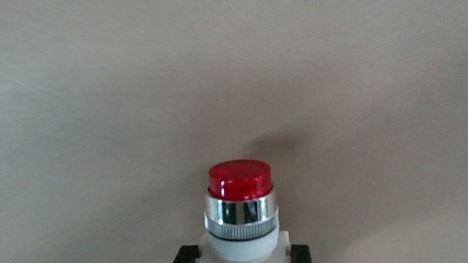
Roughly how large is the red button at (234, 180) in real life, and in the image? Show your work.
Physical span ≈ 2.2 cm
Edges: (209, 180), (271, 180)
Apparent span = 271 − 209 = 62 px
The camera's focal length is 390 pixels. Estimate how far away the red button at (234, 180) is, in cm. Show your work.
Distance = focal length × physical span / apparent span = 390 × 2.2 / 62 = 13.8 cm
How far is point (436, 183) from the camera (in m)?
0.17
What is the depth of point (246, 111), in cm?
15.9
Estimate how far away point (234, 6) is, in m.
0.15
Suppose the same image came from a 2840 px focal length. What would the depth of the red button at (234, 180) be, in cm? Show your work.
Distance = focal length × physical span / apparent span = 2840 × 2.2 / 62 = 100.8 cm
